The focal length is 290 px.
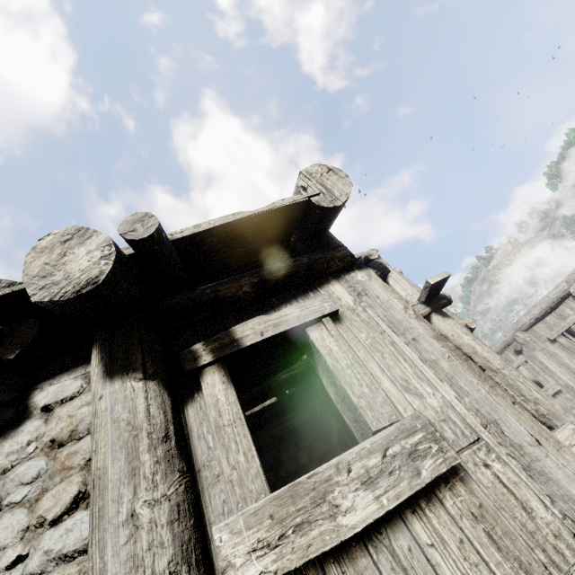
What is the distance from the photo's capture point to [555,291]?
983 centimetres

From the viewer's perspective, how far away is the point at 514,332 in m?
10.6

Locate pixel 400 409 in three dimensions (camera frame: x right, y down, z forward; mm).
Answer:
(765, 826, 1950)

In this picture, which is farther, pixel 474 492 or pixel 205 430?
pixel 205 430

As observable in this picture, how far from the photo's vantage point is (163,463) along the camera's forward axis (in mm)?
1623

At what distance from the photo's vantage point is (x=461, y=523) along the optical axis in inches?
59.9

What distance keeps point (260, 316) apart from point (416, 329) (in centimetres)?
128

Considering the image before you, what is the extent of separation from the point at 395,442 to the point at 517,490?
0.68 m

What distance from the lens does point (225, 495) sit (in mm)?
1676

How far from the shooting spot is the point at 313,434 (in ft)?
20.4

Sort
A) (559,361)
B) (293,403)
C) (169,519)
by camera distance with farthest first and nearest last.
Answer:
(559,361) > (293,403) > (169,519)

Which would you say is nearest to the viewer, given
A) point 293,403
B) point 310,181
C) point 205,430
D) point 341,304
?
point 205,430

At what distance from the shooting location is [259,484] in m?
1.68

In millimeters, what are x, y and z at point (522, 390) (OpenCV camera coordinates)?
(3639, 1593, 4453)

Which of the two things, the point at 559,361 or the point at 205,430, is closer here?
the point at 205,430

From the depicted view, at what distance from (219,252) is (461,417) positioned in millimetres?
2433

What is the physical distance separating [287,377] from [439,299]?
3408mm

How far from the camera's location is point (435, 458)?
5.40ft

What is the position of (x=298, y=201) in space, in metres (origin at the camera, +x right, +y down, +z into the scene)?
(0.10, -0.79, 2.66)

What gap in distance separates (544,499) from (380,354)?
1152mm

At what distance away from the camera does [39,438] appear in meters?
1.86

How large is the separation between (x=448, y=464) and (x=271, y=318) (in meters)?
1.53
